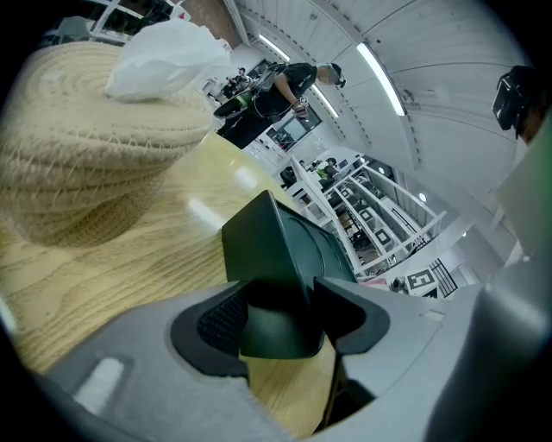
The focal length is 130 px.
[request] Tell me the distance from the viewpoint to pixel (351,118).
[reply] 308.8cm
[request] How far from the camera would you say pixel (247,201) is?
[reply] 24.6cm
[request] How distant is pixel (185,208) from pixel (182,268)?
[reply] 6.9cm
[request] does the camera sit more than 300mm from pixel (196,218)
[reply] nope
